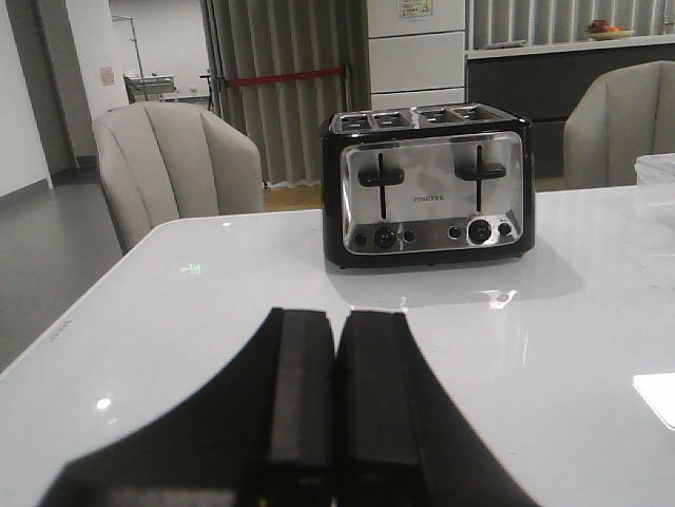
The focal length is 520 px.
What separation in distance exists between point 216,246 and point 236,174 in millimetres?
833

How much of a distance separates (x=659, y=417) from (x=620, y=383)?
0.041m

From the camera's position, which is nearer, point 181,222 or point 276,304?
point 276,304

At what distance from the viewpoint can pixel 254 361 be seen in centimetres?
9.5

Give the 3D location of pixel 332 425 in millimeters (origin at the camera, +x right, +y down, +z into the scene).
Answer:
(-1, 30, 81)

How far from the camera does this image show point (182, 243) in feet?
2.669

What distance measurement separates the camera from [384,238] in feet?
2.067

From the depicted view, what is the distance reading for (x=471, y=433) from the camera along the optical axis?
79 mm

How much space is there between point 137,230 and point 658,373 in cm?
125.5

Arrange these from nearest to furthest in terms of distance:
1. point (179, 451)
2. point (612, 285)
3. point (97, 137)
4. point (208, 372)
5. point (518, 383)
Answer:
point (179, 451), point (518, 383), point (208, 372), point (612, 285), point (97, 137)

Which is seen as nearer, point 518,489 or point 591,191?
point 518,489

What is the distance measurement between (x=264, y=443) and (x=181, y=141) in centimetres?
157.7

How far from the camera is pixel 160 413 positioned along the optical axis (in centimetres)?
42.2

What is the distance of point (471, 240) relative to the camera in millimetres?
625

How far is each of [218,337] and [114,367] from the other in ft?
0.324

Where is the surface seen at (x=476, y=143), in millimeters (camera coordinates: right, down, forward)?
(159, -100, 598)

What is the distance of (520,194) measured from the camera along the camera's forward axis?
0.614 metres

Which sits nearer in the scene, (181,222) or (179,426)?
(179,426)

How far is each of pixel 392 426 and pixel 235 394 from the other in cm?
2.6

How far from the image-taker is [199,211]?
1.589 meters

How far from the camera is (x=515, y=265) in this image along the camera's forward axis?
63.9cm

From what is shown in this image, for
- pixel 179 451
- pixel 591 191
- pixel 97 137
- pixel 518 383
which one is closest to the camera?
pixel 179 451

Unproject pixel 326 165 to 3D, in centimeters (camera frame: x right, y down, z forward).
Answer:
(-1.4, -7.7, 61.7)
